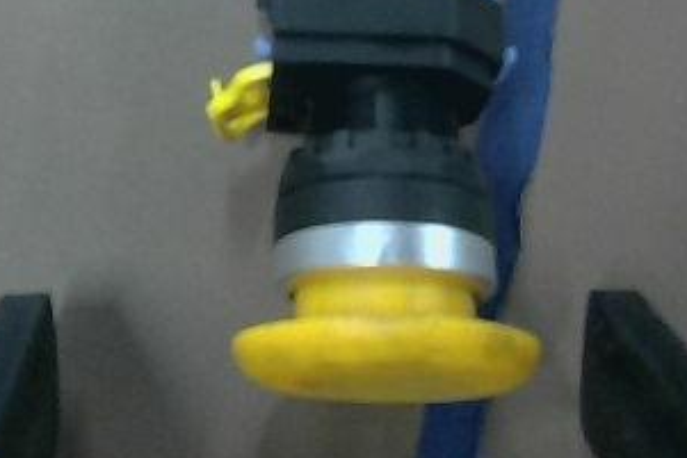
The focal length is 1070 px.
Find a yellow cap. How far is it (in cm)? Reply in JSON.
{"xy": [377, 333], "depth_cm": 12.7}
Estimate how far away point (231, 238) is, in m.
0.16
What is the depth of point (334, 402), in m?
0.15
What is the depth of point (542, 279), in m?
0.16
